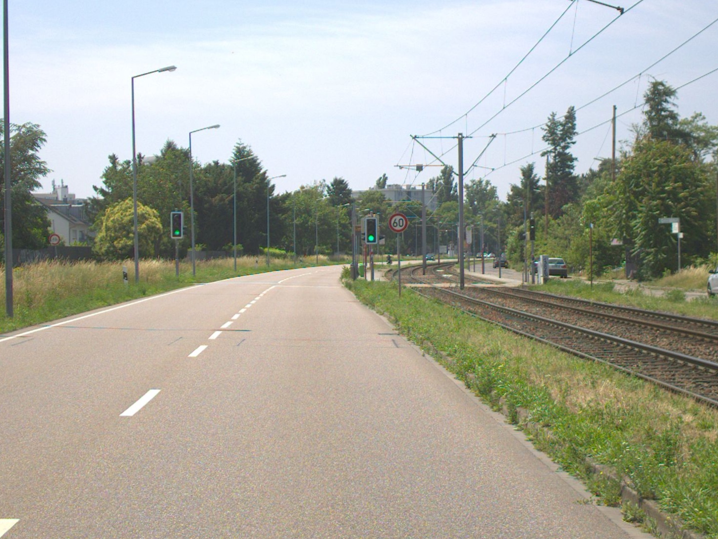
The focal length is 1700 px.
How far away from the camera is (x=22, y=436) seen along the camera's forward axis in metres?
14.0

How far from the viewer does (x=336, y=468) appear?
12215 millimetres

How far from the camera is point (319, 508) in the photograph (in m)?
10.2

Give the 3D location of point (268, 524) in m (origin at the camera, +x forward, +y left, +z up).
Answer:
(9.68, 0.52, -1.44)

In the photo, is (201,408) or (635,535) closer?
(635,535)

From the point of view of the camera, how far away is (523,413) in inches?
594

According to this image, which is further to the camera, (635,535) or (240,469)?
(240,469)

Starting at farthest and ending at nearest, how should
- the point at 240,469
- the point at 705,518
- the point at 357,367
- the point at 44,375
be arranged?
the point at 357,367 → the point at 44,375 → the point at 240,469 → the point at 705,518

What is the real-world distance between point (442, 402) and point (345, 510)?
25.0 ft

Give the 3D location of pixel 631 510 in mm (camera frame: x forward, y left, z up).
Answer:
(10129, -1619, -1423)

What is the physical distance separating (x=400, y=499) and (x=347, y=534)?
159cm

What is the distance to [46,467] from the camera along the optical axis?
1201 centimetres

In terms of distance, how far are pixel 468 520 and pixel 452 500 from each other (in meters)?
0.79

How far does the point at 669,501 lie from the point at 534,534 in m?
0.80

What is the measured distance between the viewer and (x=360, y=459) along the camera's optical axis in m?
12.7

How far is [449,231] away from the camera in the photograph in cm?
5114

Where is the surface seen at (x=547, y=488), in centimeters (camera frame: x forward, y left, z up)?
(1131, -125, -144)

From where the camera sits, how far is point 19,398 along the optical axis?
17.6 m

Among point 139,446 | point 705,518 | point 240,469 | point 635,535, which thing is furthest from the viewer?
point 139,446

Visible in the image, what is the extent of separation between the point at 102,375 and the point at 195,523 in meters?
11.7

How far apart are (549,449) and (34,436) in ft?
14.0

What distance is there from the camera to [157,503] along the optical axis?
10.4m

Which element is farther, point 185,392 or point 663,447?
point 185,392
